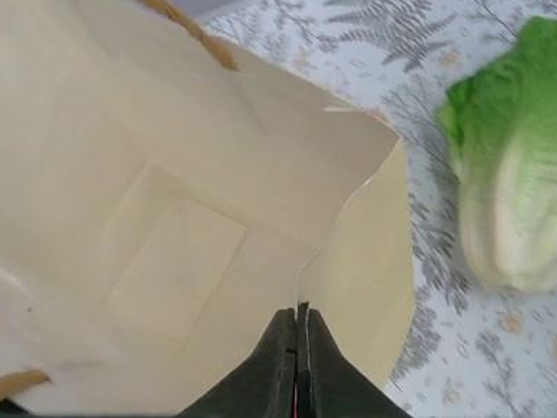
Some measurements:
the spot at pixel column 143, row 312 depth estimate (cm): 23.8
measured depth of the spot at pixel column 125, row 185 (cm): 23.3
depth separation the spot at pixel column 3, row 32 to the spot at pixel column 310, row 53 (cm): 28.7
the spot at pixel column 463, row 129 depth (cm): 39.8
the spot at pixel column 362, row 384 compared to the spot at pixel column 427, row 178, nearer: spot at pixel column 362, row 384
